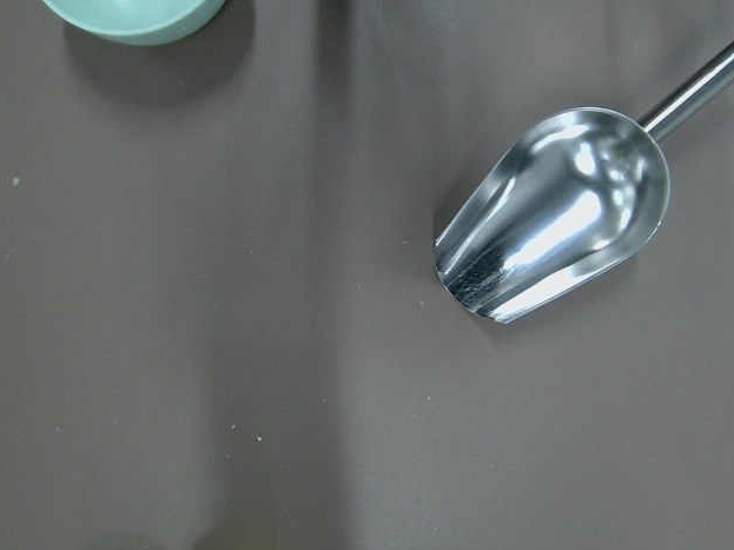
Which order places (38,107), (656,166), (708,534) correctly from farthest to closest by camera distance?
(38,107), (708,534), (656,166)

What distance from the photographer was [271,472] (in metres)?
0.367

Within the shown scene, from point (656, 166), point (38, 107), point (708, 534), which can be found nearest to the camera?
point (656, 166)

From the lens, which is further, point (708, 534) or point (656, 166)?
point (708, 534)

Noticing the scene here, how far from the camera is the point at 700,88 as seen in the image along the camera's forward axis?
314mm

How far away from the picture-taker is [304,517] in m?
0.366

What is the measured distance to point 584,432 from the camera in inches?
14.15

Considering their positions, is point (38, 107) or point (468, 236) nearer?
point (468, 236)

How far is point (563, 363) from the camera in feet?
1.184

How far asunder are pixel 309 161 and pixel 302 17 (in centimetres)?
10.1

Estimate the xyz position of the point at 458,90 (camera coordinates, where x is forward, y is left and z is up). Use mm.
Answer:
(369, -62, 126)

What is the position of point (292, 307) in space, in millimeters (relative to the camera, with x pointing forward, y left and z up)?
(369, 50, -22)

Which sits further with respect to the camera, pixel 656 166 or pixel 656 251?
pixel 656 251

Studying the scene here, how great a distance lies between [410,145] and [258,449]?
230 mm

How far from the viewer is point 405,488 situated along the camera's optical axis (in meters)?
0.363

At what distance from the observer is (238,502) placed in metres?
0.368

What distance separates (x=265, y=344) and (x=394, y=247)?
0.109 metres

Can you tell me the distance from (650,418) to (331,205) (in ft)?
0.833

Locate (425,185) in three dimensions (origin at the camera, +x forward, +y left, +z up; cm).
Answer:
(36.8, -4.0, 6.1)

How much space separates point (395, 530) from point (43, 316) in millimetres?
281

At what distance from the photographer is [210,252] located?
0.373 m

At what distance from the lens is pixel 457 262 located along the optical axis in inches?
13.90

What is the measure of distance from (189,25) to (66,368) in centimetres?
24.2
